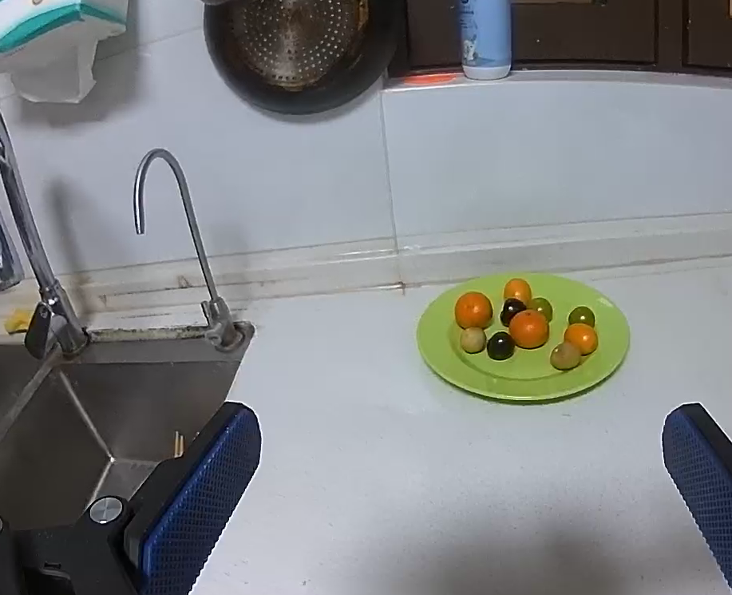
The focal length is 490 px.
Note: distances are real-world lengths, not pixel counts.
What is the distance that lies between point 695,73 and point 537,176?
0.287 m

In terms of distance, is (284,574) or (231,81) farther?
(231,81)

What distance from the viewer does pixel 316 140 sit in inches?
21.74

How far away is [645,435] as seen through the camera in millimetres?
347

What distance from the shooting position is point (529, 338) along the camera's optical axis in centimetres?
45.7

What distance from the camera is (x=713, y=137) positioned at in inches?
19.22

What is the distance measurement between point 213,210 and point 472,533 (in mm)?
488

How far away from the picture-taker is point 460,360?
18.14 inches

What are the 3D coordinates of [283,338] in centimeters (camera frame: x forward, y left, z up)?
(56.4, 9.6, -4.7)

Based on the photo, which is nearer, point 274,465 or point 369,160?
point 274,465

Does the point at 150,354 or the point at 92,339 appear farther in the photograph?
the point at 92,339

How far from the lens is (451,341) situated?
0.492 metres

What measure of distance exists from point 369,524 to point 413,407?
0.420 ft

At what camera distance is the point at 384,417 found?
0.430 meters

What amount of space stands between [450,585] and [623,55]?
0.620m

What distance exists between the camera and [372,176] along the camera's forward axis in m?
0.569

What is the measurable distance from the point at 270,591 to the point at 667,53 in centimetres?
73.1

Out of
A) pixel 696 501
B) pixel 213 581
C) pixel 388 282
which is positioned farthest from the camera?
pixel 388 282

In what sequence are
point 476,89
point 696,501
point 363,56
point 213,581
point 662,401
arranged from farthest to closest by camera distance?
1. point 476,89
2. point 363,56
3. point 662,401
4. point 213,581
5. point 696,501

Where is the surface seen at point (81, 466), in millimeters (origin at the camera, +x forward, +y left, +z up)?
(621, 439, -253)

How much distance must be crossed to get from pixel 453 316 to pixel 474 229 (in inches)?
5.18

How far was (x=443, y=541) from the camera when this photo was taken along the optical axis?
31.0 centimetres

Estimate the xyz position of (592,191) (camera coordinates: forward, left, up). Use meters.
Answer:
(0.550, -0.278, 0.132)
